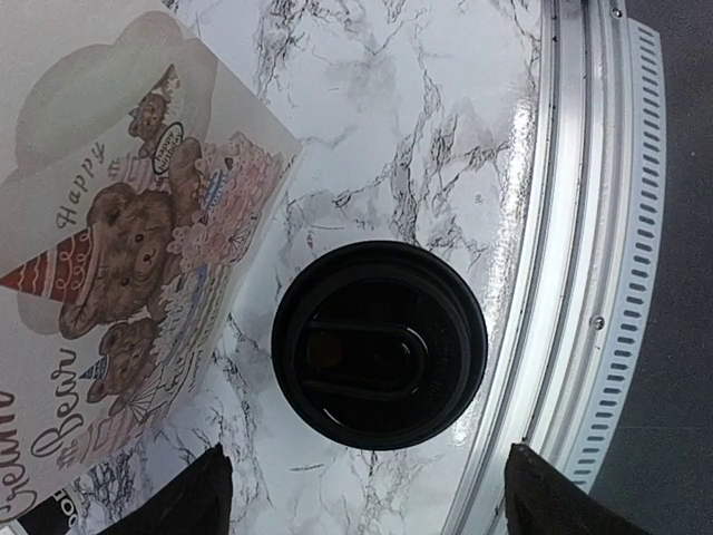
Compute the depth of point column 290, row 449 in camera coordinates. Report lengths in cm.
26.9 cm
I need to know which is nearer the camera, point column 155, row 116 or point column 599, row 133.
point column 155, row 116
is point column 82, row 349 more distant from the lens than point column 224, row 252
no
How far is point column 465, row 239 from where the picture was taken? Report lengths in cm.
25.0 cm
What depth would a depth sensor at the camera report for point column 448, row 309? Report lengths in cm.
13.2 cm
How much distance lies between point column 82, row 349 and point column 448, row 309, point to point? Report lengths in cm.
13.7 cm
